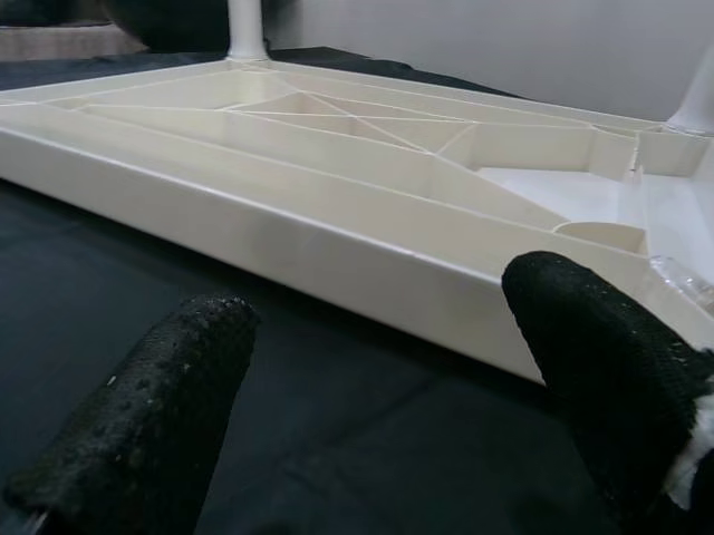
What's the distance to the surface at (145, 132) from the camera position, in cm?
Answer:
22.9 cm
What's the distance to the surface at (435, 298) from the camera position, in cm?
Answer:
14.6 cm
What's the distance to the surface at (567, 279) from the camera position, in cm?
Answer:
8.4 cm
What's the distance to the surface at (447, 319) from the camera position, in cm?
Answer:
14.7 cm
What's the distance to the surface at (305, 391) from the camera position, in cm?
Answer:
16.4 cm
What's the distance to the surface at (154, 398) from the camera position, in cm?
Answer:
6.2 cm
